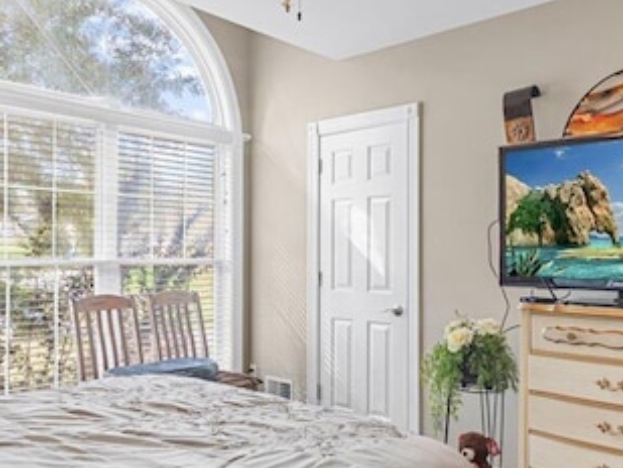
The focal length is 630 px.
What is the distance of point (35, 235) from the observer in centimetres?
393

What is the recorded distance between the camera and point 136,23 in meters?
4.43

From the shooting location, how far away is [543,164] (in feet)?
9.74

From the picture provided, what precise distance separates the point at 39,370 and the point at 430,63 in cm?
300

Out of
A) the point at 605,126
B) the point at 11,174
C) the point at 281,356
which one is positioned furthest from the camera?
the point at 281,356

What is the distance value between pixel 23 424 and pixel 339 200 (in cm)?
286

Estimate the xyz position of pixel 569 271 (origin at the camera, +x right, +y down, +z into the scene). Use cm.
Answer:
(123, 18, 292)

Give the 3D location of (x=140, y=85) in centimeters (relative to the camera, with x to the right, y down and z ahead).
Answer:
(-116, -102, 444)

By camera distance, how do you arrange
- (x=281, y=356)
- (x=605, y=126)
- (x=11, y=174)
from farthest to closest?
(x=281, y=356) > (x=11, y=174) > (x=605, y=126)

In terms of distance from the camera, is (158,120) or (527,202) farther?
(158,120)

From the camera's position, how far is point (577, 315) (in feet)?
8.45

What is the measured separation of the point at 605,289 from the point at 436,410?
1.26 m

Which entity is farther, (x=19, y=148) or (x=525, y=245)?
(x=19, y=148)

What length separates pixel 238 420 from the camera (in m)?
1.74

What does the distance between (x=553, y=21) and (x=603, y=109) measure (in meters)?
0.59

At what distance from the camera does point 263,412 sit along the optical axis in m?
1.84

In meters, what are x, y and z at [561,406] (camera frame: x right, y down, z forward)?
(1.07, 0.74, 2.62)

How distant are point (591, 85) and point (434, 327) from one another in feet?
5.30

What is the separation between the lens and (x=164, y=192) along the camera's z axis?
457 centimetres

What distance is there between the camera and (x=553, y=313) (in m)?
2.65

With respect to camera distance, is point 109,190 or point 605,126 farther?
point 109,190

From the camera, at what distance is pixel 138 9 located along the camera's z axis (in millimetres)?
4439

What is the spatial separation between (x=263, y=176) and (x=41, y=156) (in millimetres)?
1588
